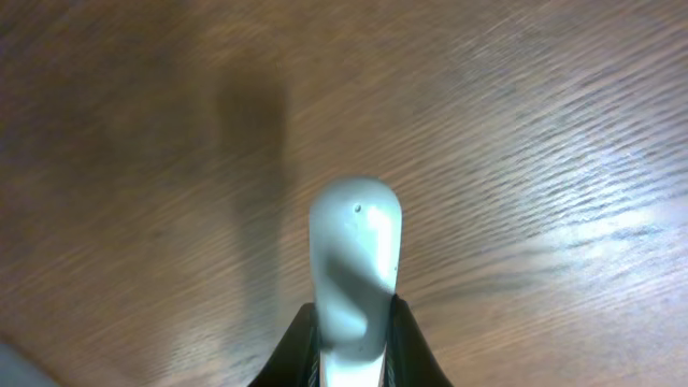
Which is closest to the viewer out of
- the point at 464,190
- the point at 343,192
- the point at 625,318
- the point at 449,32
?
the point at 343,192

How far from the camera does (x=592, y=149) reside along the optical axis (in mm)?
120

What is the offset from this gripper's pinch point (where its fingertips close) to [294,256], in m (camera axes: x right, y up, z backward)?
(-0.019, 0.009, -0.048)

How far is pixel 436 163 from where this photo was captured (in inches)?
4.91

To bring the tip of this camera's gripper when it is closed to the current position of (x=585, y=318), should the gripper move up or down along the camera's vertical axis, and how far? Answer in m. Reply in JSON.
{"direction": "down", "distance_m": 0.020}

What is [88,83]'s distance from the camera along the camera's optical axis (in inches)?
4.66

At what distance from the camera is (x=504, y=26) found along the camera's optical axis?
0.11 metres

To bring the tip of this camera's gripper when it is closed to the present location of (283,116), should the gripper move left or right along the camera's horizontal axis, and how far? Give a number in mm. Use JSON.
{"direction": "left", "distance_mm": 20}

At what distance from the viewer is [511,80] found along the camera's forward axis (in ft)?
0.37

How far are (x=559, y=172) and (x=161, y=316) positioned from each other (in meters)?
0.18

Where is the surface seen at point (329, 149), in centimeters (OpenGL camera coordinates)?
(-0.4, 1.5, -12.4)

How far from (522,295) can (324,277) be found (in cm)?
10.5

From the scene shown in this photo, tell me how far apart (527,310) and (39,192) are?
0.675ft

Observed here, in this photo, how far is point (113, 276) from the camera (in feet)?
0.49

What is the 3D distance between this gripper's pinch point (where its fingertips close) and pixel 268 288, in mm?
64

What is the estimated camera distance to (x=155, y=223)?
0.14m

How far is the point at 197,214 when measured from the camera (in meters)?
0.14

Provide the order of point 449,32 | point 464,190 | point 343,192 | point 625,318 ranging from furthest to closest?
point 625,318 → point 464,190 → point 449,32 → point 343,192

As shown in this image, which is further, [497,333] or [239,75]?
[497,333]

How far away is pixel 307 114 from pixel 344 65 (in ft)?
0.07

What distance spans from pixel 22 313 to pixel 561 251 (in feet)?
0.79

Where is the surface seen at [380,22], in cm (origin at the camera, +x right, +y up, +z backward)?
(1.2, 5.3, -10.7)

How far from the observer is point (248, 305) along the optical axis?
0.15 meters

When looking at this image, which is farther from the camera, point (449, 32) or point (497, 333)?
point (497, 333)

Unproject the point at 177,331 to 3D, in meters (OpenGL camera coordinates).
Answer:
(-0.076, -0.065, -0.162)

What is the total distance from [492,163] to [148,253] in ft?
0.46

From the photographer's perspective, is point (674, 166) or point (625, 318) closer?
point (674, 166)
